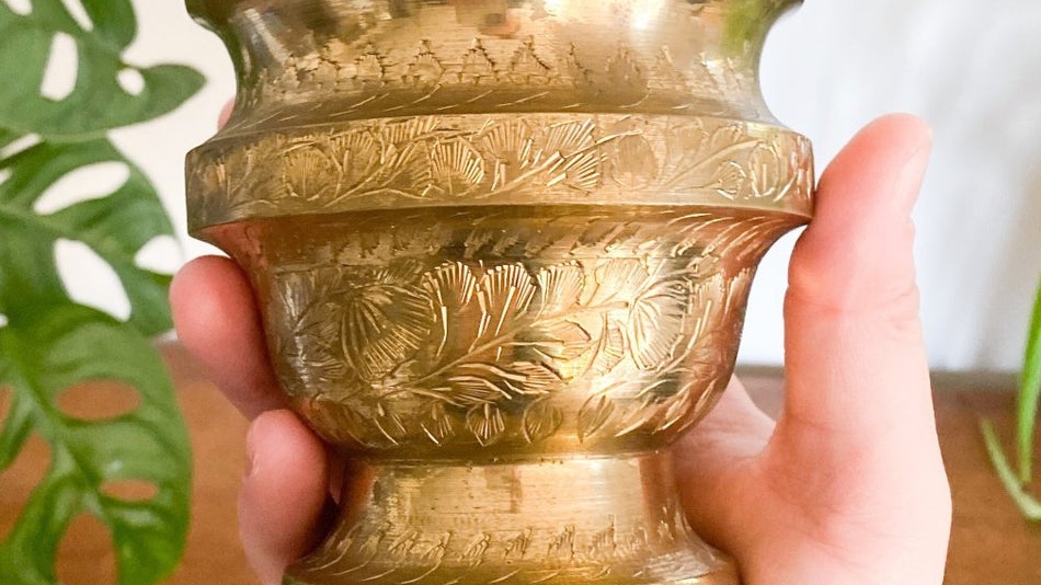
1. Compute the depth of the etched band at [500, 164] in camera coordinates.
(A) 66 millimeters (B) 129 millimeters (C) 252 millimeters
C
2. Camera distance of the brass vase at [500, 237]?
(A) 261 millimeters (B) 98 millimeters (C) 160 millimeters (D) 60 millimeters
A
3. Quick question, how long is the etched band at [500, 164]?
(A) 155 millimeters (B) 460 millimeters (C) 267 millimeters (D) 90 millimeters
D
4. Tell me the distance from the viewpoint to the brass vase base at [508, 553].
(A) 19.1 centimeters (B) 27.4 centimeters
B
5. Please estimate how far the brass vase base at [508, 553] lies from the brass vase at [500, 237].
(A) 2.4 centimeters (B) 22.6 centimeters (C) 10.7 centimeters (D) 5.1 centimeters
D
